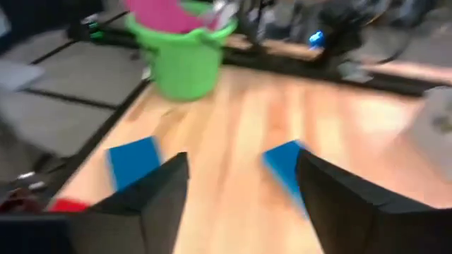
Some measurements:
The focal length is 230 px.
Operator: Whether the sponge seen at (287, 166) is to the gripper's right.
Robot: Yes
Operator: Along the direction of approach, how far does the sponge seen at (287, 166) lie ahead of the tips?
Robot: Approx. 177 mm.
